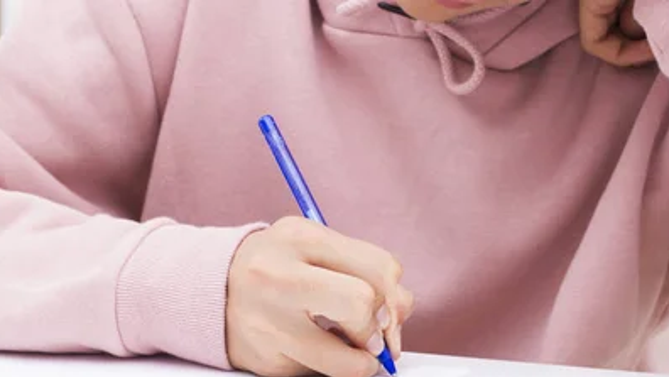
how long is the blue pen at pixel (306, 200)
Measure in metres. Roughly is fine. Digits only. 0.14
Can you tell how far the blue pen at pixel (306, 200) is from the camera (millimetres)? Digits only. 656
